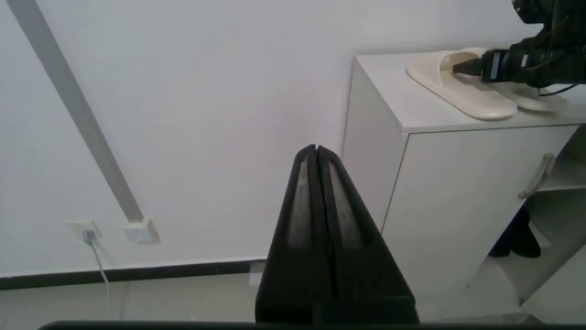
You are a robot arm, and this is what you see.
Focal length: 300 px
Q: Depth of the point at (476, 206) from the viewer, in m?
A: 0.479 m
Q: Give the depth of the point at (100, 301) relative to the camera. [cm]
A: 99.9 cm
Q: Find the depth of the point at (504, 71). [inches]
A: 15.5 in
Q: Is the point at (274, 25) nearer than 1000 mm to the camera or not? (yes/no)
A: yes
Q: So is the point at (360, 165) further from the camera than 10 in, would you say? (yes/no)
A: yes
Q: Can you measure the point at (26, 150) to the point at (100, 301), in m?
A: 0.575 m
